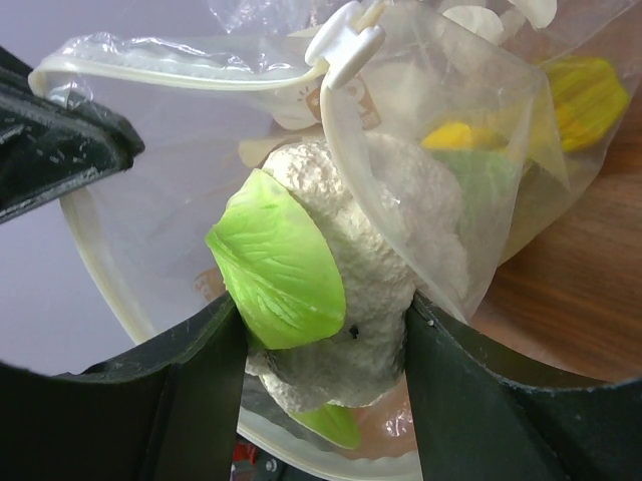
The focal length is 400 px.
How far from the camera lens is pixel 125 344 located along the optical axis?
705 millimetres

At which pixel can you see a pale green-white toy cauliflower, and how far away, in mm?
[336,271], 112 mm

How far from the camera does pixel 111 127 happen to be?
129mm

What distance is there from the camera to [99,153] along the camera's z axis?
0.426ft

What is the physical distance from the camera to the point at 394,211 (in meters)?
0.12

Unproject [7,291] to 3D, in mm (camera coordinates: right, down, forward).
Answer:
(-482, 67, 584)

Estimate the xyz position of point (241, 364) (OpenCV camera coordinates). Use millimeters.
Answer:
(-28, 37, 124)

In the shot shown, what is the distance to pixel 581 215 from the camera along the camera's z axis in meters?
0.25

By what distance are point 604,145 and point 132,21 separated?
590mm

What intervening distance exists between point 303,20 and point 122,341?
0.60 m

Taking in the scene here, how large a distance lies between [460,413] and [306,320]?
4.7cm

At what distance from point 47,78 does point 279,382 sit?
0.412 feet

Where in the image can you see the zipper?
(181,78)

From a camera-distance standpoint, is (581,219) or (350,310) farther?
(581,219)

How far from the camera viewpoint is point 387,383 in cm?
13.1

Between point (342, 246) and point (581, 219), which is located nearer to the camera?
point (342, 246)

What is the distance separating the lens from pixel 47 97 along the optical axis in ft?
0.42

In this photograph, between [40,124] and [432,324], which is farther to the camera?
[40,124]

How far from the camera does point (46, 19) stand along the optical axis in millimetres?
497
